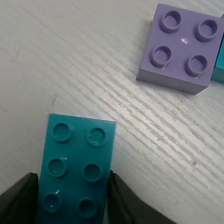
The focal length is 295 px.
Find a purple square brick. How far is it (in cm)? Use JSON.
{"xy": [180, 48], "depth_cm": 12.9}
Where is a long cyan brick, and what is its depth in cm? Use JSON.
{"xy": [73, 177], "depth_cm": 13.0}
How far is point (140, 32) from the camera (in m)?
0.149
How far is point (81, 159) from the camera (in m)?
0.130
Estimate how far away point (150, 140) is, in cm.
14.8
